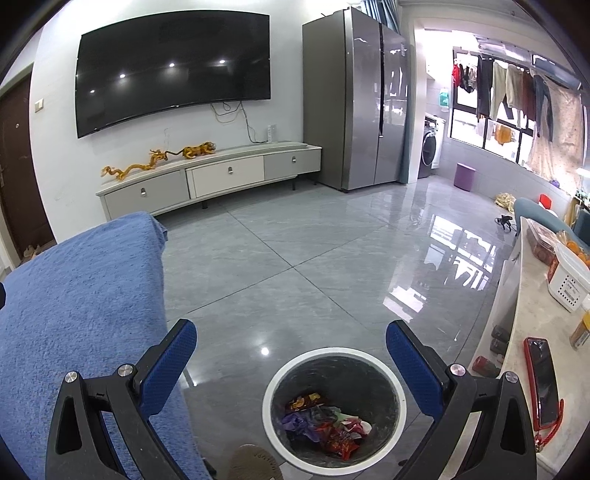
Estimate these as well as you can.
How far are the surface at (321, 89) and the grey fridge at pixel (365, 100) from each other (m)? Digits only. 0.41
Does the round trash bin at pixel (398, 391) appear deeper in the image than the grey fridge at pixel (365, 100)? no
Is the TV stand at pixel (221, 177) or is the surface at (402, 394) the farther one from the camera? TV stand at pixel (221, 177)
Of the surface at (394, 244) and the surface at (409, 348), which lies nearer to the camera? surface at (409, 348)
I want to know how far the surface at (298, 78) is from the TV stand at pixel (221, 177). Answer in m. Digits only. 1.26
How much extra depth does the surface at (298, 78) have over the surface at (279, 447) (m)? Digits only. 1.40
